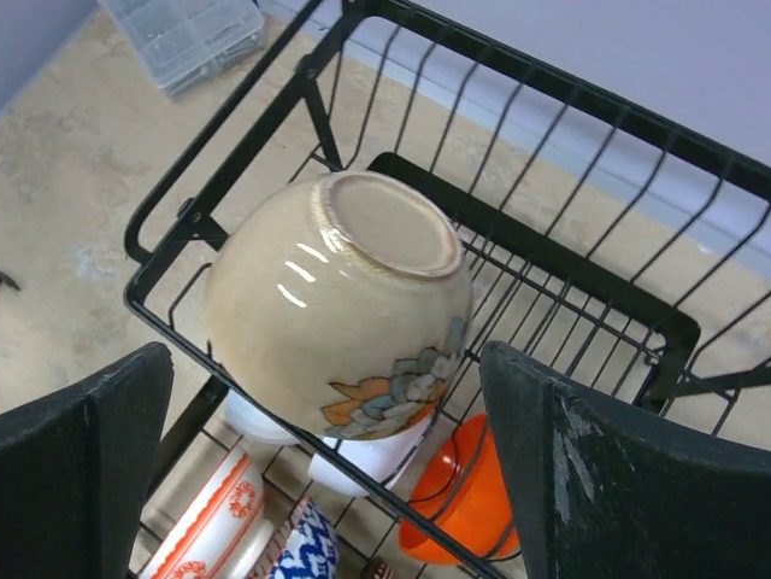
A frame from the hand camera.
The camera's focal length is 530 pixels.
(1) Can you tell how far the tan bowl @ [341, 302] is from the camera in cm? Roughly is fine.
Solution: 17 centimetres
